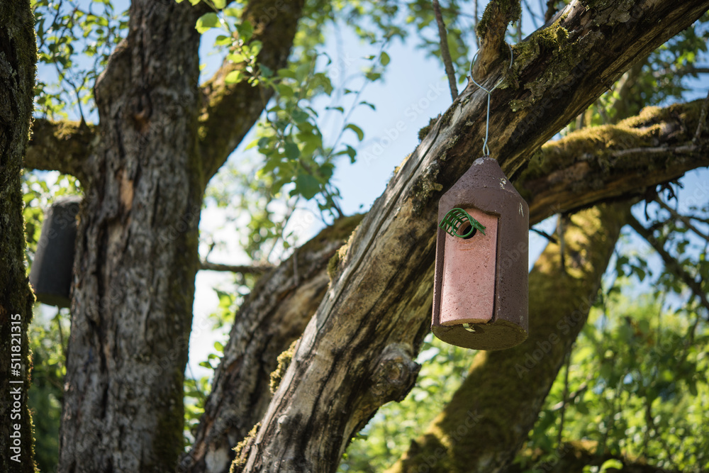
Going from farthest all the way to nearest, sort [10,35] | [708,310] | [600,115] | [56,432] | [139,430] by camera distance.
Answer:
[56,432] → [708,310] → [600,115] → [139,430] → [10,35]

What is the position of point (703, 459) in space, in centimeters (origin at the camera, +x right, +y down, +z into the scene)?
(279, 178, 438)

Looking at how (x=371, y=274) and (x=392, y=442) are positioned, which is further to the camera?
(x=392, y=442)

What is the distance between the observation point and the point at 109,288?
3221mm

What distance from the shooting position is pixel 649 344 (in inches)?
215

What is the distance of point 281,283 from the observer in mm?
3328

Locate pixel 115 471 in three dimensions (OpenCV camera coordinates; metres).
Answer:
(-1.28, 1.27, 2.95)

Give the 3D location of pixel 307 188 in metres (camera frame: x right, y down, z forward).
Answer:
(-0.26, -0.27, 3.07)

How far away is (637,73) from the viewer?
4.50 meters

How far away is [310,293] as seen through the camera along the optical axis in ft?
10.6

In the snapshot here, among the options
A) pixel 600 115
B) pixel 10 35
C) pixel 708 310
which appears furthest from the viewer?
pixel 708 310

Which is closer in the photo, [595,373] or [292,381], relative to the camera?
[292,381]

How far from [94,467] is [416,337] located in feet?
6.24

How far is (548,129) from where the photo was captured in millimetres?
2234

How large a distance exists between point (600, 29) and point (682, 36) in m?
4.17

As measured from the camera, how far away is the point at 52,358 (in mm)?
4766

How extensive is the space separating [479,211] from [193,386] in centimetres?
277

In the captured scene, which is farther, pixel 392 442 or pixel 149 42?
pixel 392 442

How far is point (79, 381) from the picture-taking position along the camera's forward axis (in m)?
3.11

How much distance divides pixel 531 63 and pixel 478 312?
99cm

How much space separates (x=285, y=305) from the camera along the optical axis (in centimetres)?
328

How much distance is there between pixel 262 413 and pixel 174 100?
2031 mm

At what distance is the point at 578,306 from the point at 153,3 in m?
3.59
